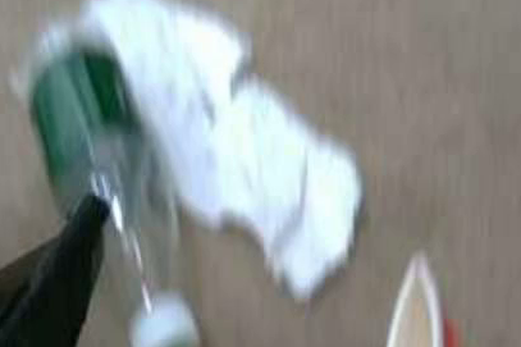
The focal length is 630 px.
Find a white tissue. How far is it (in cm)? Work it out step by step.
Location: (250, 165)
Edges: (169, 171), (263, 83)
Span in the image = √((263 − 169)² + (171 − 83)²) = 129 px
Actual span ≈ 7.7 cm
Depth = focal length × actual span / span in the image = 630 × 7.7 / 129 = 37.6 cm
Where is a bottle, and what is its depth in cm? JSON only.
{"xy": [101, 153], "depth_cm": 32.4}
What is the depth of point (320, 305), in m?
0.322
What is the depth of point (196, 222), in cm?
33.7
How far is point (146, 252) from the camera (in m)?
0.326
